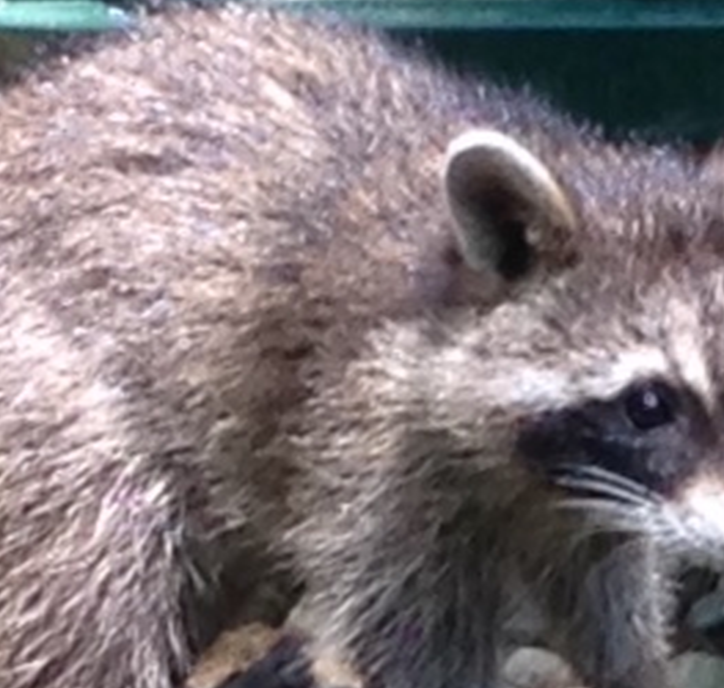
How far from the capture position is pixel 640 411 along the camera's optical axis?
3.83 metres

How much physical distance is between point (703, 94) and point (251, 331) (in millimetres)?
828

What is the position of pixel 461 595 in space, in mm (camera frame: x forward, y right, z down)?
(4109, 119, 303)

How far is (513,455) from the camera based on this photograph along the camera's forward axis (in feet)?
13.0

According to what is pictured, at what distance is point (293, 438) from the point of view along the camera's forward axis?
4189mm

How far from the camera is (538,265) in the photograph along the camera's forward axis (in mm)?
3942

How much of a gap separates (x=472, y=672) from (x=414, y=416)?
12.7 inches

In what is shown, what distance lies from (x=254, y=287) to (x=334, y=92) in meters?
0.34

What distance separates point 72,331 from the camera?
4303 millimetres

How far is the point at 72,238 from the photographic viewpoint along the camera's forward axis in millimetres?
4340

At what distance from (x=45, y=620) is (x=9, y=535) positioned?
0.39ft

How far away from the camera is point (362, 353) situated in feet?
13.5

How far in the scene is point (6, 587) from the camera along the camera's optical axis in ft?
13.9

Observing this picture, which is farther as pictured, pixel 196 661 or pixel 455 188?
pixel 196 661

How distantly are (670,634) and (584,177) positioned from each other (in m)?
0.90

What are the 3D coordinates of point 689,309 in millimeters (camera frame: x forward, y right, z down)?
(3839, 367, -39)

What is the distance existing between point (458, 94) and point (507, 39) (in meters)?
0.37

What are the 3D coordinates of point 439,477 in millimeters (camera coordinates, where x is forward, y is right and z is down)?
(4055, 92, 159)

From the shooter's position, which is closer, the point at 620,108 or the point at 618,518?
the point at 618,518

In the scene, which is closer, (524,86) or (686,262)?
(686,262)

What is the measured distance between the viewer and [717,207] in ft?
13.0
